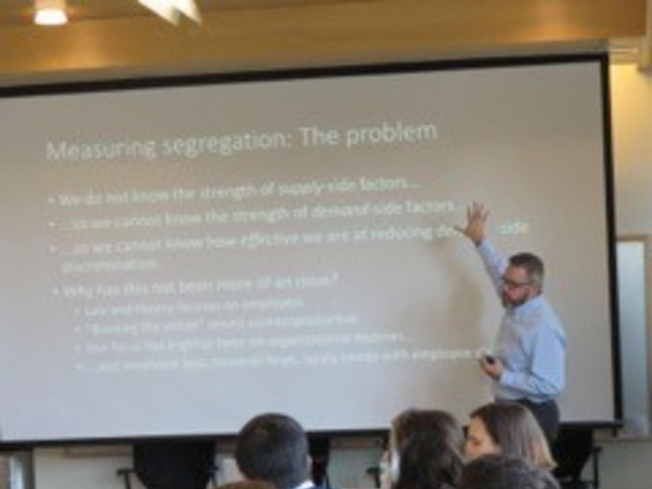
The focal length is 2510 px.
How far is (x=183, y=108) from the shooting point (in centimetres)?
1266

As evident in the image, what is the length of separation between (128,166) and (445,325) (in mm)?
1819

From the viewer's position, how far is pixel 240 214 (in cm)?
1266

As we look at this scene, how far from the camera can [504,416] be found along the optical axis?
24.1ft

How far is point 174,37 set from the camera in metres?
12.3

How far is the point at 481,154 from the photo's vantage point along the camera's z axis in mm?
12328

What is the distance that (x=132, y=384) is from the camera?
506 inches

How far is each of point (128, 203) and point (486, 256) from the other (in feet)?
6.34

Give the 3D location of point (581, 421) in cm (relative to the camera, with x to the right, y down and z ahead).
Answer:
(126, 87, 1230)

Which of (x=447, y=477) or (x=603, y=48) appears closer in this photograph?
(x=447, y=477)

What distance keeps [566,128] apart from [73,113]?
100 inches

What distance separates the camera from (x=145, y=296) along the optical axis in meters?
12.8

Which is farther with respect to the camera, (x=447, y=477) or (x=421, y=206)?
(x=421, y=206)

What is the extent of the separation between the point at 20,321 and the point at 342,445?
1.80 metres

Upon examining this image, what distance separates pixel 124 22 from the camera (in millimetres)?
12414

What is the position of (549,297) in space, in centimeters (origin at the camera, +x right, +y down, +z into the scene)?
(110, 26, 1230)

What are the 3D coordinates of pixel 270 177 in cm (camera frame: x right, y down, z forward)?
(-28, -34, 1262)

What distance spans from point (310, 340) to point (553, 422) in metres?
1.67

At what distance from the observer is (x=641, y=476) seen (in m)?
12.9

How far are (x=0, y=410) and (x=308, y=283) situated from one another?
1.82m
